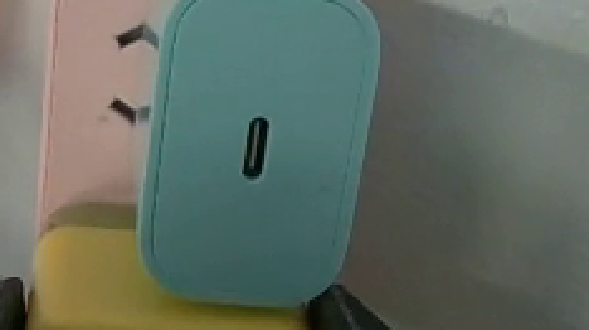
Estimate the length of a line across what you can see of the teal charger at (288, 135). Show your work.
True size ≈ 2.8 cm
Opposite edges: (149, 120), (366, 144)
Apparent size = √((366 - 149)² + (144 - 120)²) = 218 px
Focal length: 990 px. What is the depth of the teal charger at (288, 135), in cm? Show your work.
Distance from the camera = focal length × true size / apparent size = 990 × 2.8 / 218 = 12.7 cm
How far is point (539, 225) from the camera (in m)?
0.15
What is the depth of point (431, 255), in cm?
16.8
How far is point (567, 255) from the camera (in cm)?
14.9
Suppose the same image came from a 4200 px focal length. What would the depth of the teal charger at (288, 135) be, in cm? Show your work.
Distance from the camera = focal length × true size / apparent size = 4200 × 2.8 / 218 = 53.9 cm
